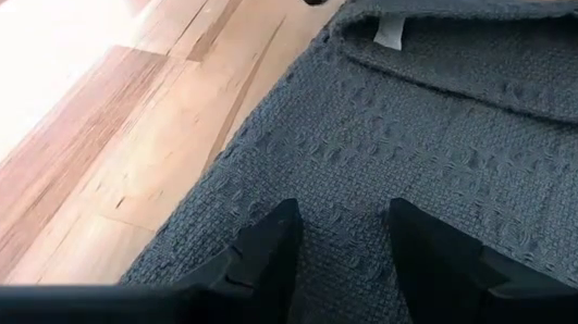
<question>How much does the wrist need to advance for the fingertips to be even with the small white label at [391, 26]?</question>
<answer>Roughly 6.1 centimetres.</answer>
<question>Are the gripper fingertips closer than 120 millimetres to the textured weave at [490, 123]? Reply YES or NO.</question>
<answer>YES.</answer>
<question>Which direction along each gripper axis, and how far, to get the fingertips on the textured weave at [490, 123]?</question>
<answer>Right 5.3 centimetres, up 2.4 centimetres, forward 2.8 centimetres.</answer>
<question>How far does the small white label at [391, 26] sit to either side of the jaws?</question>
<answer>Right 2.1 centimetres.</answer>
